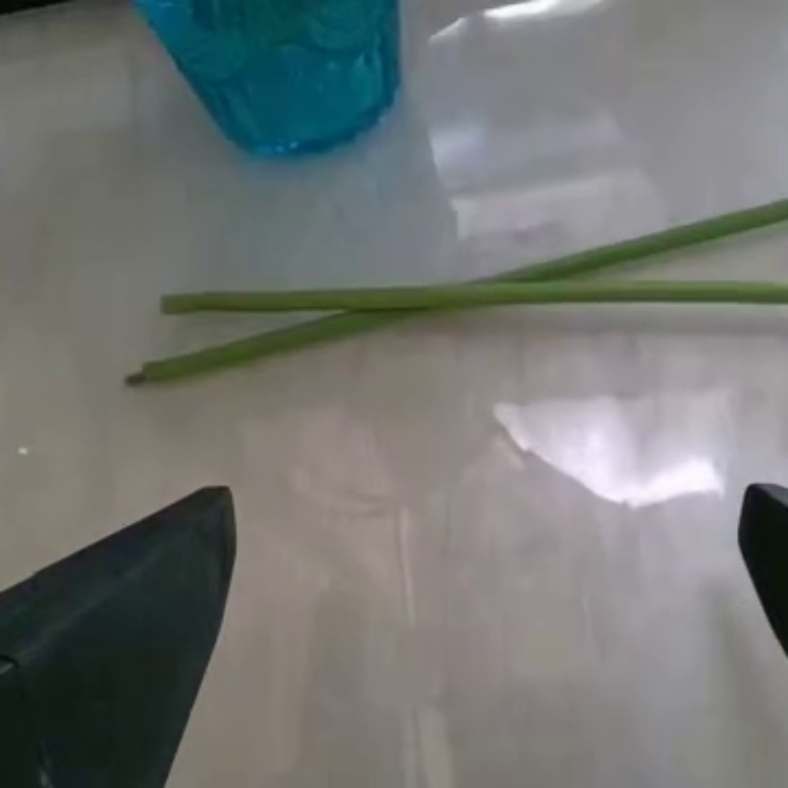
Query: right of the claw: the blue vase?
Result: nope
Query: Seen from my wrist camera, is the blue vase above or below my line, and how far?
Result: up 6.9 centimeters
